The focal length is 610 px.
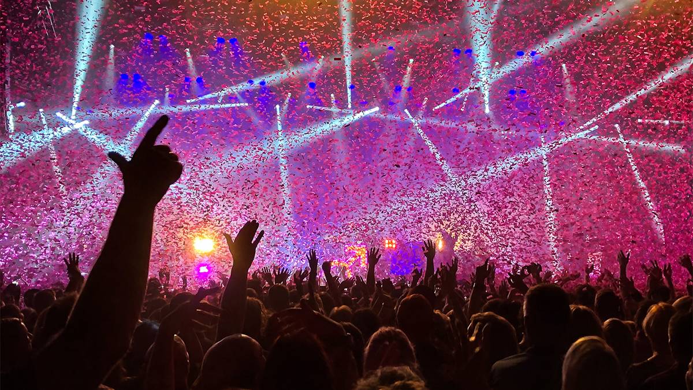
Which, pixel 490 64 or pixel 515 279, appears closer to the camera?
pixel 515 279

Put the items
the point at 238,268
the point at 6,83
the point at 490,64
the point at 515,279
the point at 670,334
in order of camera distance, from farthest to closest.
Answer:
the point at 490,64 → the point at 6,83 → the point at 515,279 → the point at 238,268 → the point at 670,334

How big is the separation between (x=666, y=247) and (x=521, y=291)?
19.0 m

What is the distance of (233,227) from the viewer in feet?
86.1

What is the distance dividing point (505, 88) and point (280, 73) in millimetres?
10742

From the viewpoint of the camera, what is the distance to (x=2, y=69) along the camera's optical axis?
21531mm

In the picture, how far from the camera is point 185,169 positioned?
1102 inches

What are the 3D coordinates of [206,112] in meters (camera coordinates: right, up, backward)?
(-6.68, 3.94, -29.14)

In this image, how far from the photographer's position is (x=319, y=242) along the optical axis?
3050 cm

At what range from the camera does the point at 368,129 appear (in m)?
32.0

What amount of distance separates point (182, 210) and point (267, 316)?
75.3 ft

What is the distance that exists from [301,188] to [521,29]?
518 inches

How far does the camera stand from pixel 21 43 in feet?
68.4

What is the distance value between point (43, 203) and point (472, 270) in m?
18.6

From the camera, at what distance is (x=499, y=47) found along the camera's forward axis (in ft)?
91.3

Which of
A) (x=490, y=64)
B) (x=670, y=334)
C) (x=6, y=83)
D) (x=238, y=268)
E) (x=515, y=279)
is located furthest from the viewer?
(x=490, y=64)

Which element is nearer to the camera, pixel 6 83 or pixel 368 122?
pixel 6 83

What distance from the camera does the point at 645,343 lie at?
16.1ft

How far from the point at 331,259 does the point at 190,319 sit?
85.9 feet

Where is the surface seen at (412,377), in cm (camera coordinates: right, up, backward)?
(23, -63, -210)

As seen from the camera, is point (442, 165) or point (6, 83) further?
point (442, 165)

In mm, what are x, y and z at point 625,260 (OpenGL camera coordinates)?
(3847, -899, -8422)

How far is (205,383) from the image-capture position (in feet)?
8.72
